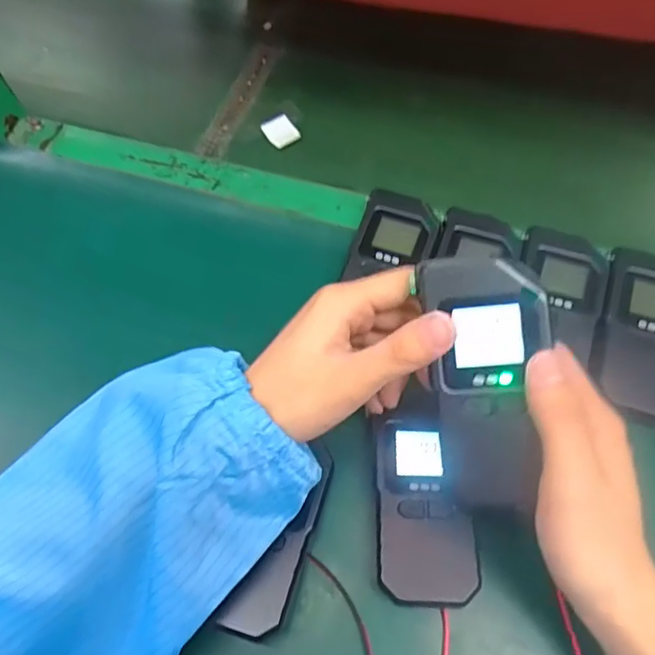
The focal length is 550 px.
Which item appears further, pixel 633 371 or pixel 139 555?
pixel 633 371

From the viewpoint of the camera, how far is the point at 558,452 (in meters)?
0.237

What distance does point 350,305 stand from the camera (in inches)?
10.84

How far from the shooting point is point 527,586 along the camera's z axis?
307mm

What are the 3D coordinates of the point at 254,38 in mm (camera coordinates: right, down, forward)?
(-72, -287, 544)

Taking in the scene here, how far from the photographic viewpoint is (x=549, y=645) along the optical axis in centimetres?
29.7

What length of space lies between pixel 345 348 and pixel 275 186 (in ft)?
0.724

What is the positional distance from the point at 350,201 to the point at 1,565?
0.330 metres

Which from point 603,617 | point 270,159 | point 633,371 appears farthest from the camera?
point 270,159

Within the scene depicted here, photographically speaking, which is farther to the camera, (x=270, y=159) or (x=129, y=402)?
(x=270, y=159)

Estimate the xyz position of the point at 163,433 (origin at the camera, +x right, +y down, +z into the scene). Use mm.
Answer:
(-77, 50, 258)

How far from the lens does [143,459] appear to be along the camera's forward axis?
10.46 inches

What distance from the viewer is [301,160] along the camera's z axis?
474 millimetres

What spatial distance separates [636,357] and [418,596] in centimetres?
20.3

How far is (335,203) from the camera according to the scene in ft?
1.434

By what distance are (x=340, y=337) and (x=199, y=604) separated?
14.4 cm

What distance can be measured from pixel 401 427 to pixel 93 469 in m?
0.173

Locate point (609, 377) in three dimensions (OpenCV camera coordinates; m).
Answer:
(0.177, 0.032, 0.343)

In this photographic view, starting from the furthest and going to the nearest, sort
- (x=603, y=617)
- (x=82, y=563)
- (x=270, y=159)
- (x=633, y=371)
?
(x=270, y=159)
(x=633, y=371)
(x=82, y=563)
(x=603, y=617)

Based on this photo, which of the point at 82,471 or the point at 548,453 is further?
the point at 82,471

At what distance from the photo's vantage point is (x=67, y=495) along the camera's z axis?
0.274 m

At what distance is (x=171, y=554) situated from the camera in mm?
255

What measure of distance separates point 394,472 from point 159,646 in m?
0.148
